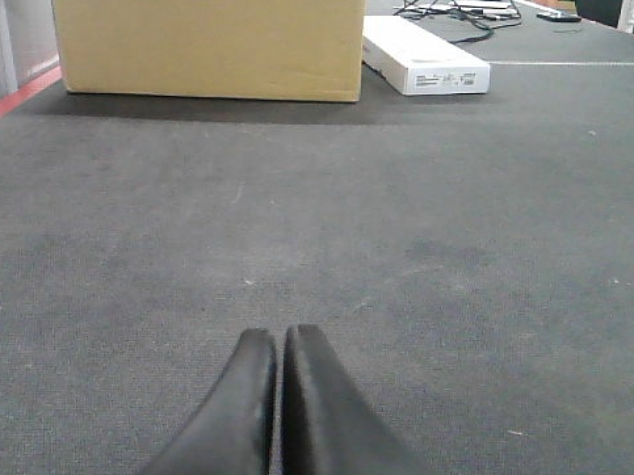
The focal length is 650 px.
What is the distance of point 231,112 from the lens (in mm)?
925

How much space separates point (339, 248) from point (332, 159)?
0.23m

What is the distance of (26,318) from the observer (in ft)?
1.43

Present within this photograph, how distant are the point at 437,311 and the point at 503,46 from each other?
1180 mm

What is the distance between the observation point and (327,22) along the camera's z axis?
3.056 feet

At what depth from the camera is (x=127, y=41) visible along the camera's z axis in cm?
94.8

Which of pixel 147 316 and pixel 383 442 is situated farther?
pixel 147 316

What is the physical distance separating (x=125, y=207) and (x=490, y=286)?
337 millimetres

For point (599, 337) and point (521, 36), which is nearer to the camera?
point (599, 337)

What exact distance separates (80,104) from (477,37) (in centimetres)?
101.2

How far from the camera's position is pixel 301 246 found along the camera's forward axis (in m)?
0.55

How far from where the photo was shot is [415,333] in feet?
1.44

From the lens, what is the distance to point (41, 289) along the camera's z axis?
472 mm

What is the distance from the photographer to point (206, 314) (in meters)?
0.45

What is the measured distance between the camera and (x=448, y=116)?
93.4 centimetres

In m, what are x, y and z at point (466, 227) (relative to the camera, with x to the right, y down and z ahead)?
(0.134, -0.009, 0.592)

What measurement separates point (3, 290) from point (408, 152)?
0.48 m

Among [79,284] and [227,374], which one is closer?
[227,374]

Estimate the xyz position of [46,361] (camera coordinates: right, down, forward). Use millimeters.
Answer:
(-165, 76, 395)

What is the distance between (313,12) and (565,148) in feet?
1.29

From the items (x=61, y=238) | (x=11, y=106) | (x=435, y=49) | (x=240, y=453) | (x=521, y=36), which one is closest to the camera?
(x=240, y=453)

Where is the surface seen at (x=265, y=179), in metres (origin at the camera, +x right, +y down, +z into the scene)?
(-0.055, -0.063, 0.692)

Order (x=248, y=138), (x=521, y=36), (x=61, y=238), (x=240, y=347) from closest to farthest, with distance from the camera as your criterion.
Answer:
1. (x=240, y=347)
2. (x=61, y=238)
3. (x=248, y=138)
4. (x=521, y=36)
